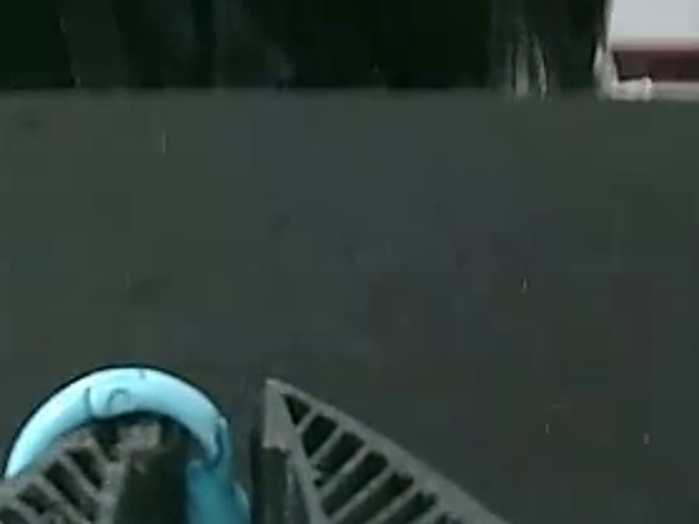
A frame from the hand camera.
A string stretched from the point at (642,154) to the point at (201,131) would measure 15 centimeters.
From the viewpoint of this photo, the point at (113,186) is 38 centimeters away.
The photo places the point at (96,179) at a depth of 38 centimeters.
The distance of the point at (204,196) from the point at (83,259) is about 4 centimeters.
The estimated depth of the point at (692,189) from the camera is 35 centimeters.
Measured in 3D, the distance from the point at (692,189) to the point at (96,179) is 19 centimeters.
